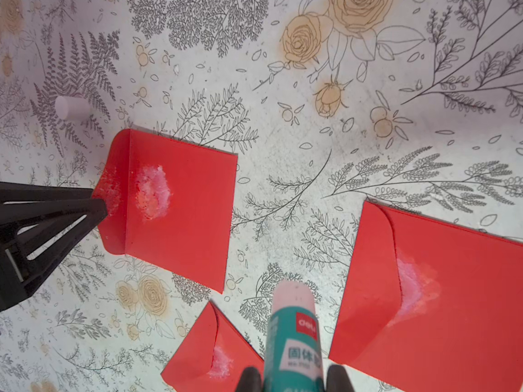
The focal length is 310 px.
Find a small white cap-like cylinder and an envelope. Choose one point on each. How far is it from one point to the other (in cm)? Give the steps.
Small white cap-like cylinder: at (73, 108), depth ≈ 28.0 cm
Envelope: at (450, 298), depth ≈ 18.1 cm
Gap in the image plane ≈ 32.4 cm
Depth gap = 28.0 − 18.1 = 9.9 cm
Straight-line distance = √(gap in the image plane² + depth gap²) = √(32.4² + 9.9²) = 33.9 cm
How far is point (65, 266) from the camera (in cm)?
35.0
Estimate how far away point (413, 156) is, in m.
0.18
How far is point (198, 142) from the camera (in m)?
0.24
